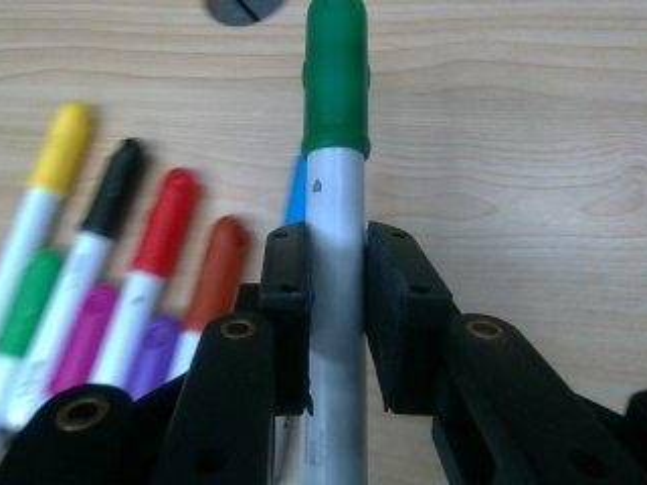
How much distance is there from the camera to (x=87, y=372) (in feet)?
0.539

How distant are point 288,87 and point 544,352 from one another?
0.479 feet

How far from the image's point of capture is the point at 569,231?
16.1cm

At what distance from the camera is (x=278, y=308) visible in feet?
0.255

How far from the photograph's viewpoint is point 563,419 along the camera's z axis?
2.20 inches

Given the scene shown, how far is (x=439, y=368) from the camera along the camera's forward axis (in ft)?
0.260

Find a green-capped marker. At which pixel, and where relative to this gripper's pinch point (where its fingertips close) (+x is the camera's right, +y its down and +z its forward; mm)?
[334, 152], offset (2, -30, -6)

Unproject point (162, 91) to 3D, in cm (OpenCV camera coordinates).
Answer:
(-7.8, -7.3, 20.7)

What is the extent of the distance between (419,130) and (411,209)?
34mm

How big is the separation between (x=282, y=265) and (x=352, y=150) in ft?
0.124

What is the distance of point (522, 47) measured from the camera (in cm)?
18.1

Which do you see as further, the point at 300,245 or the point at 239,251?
the point at 239,251

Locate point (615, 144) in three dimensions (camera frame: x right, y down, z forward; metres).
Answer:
(0.105, -0.035, 0.166)

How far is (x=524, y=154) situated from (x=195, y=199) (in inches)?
5.15

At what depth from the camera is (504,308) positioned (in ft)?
0.518

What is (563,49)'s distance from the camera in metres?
0.178

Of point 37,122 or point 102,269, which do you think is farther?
point 37,122
